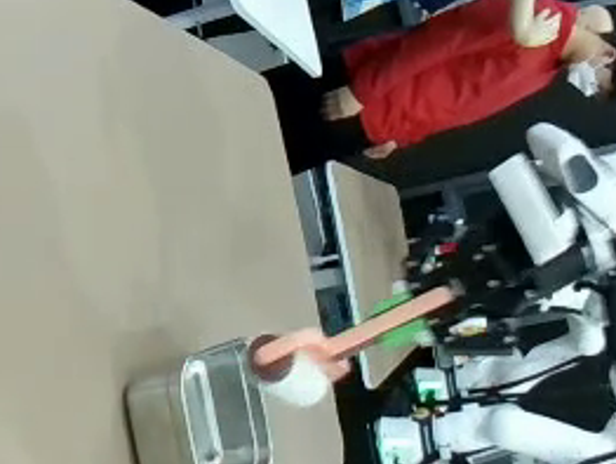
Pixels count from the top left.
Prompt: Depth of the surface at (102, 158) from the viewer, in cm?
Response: 68.8

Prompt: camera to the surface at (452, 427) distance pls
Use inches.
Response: 84.6

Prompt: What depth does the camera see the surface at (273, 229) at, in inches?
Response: 44.9

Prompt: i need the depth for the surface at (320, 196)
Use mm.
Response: 2169

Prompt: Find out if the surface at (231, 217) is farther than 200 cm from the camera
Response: Nope.

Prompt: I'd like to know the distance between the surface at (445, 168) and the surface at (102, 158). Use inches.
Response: 148.3

